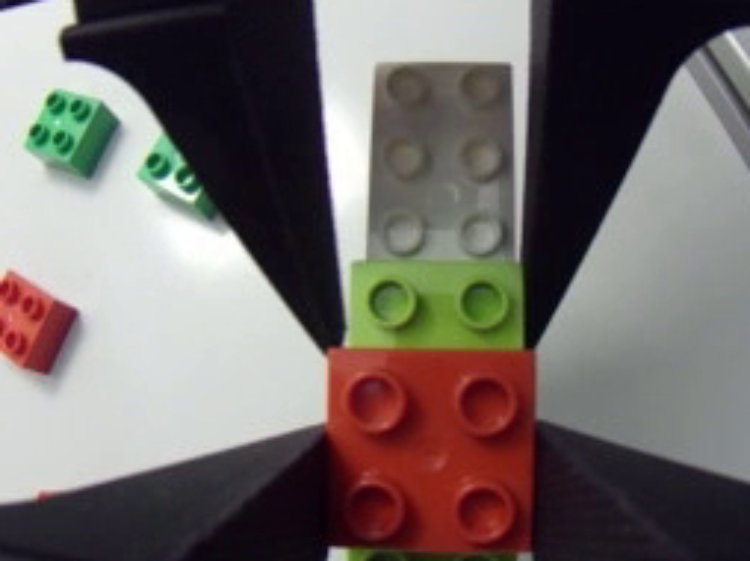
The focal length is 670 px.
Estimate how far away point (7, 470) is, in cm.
23.5
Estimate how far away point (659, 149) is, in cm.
25.7
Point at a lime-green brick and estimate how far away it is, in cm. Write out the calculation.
Location: (426, 305)
Opposite edges: (349, 304), (521, 304)
Span in pixels = 521 - 349 = 172 px
Actual span ≈ 3.1 cm
Depth = focal length * actual span / span in pixels = 670 * 3.1 / 172 = 12.1 cm
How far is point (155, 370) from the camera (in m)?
0.244
